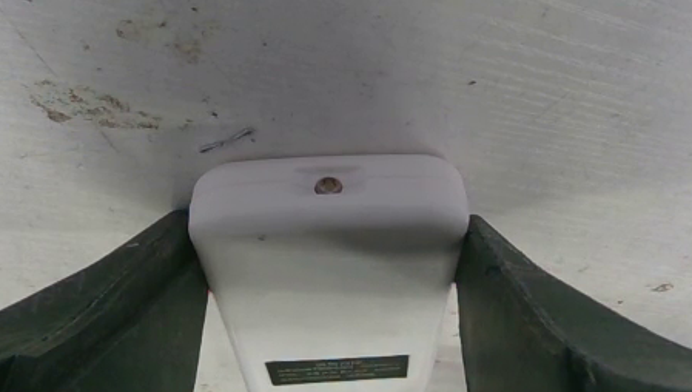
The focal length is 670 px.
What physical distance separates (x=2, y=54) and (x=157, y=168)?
37 mm

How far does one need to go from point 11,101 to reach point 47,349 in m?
0.059

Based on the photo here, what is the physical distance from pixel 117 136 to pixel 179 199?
0.023 m

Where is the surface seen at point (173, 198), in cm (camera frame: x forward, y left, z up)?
(14.3, 3.7, 0.0)

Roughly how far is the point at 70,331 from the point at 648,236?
0.447 ft

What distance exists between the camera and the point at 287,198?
0.410ft

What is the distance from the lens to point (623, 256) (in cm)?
17.4

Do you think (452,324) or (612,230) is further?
(452,324)

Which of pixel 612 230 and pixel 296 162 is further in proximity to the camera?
pixel 612 230

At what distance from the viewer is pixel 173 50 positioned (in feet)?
0.351

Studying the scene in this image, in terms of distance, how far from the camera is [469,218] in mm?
130

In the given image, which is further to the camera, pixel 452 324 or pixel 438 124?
pixel 452 324

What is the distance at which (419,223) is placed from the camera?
127 millimetres

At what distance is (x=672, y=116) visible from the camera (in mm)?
126

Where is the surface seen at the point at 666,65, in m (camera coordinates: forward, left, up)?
(0.114, -0.056, 0.023)

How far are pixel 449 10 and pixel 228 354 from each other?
152mm

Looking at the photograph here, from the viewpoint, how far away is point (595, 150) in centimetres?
13.4

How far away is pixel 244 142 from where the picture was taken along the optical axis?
0.128m

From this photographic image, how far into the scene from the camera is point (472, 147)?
0.432 ft

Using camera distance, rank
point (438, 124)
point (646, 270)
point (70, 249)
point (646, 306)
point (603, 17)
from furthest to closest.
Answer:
point (646, 306) > point (646, 270) > point (70, 249) > point (438, 124) > point (603, 17)

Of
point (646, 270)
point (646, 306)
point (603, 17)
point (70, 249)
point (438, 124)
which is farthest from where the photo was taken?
point (646, 306)

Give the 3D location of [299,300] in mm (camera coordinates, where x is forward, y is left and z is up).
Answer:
(148, 10, -22)
